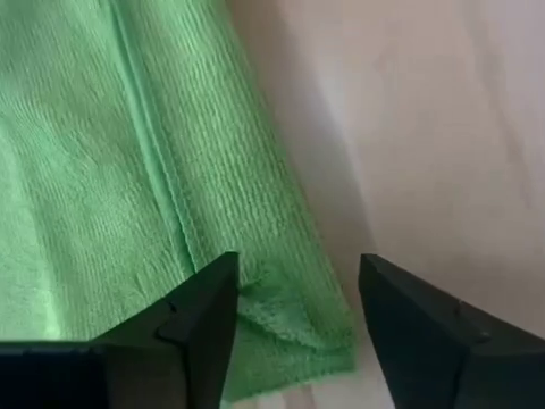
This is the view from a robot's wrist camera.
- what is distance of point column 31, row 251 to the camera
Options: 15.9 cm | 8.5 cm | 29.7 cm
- 15.9 cm
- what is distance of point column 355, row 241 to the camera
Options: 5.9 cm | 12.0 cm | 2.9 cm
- 12.0 cm
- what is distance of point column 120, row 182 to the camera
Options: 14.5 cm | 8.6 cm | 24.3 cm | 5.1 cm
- 14.5 cm
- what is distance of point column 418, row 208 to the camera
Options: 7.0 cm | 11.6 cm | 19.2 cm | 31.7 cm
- 11.6 cm
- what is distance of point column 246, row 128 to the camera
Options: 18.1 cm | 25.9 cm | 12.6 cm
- 12.6 cm
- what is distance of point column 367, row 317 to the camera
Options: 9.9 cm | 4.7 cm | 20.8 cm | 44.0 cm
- 9.9 cm
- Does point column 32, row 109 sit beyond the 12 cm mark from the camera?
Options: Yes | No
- Yes
